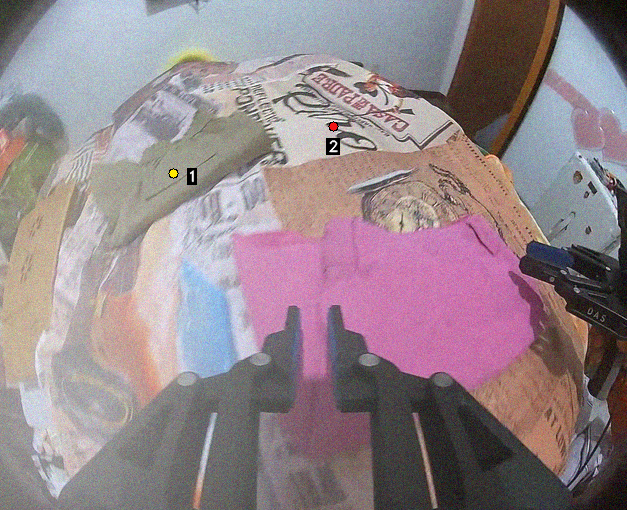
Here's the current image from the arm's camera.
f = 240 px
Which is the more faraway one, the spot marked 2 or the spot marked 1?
Looks like the spot marked 2.
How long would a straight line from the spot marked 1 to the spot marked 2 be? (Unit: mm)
approx 258 millimetres
